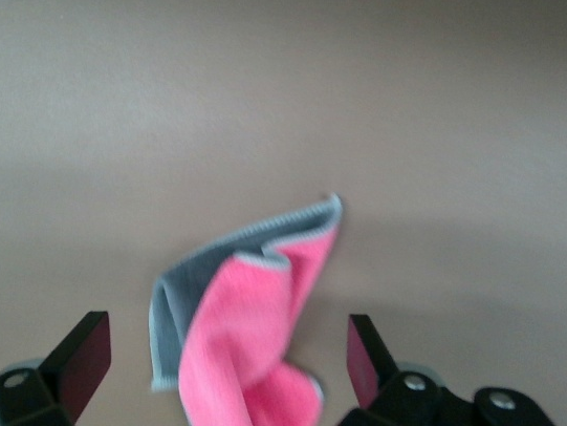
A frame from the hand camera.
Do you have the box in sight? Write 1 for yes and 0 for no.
0
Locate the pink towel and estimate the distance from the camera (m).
<251, 327>, 0.27 m
